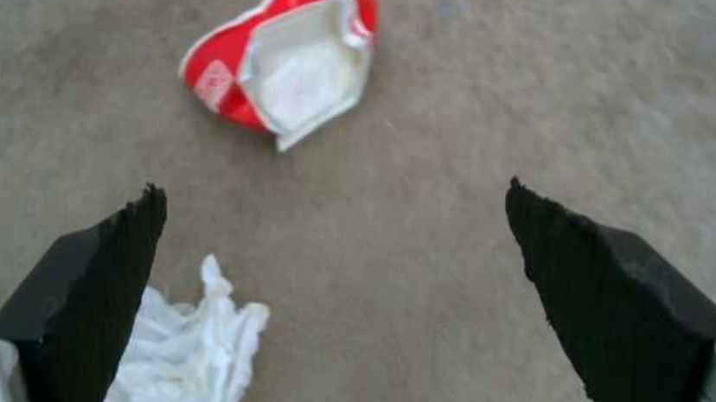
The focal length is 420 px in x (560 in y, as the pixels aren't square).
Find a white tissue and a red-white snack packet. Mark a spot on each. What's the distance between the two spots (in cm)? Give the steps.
White tissue: pixel (184, 371), depth ≈ 26.1 cm
Red-white snack packet: pixel (283, 68), depth ≈ 30.2 cm
Difference across the image ≈ 16.3 cm
Depth difference = 30.2 - 26.1 = 4.1 cm
Distance = √(difference across the image² + depth difference²) = √(16.3² + 4.1²) = 16.8 cm
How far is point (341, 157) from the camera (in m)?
0.32
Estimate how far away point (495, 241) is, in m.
0.29
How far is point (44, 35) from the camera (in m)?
0.37
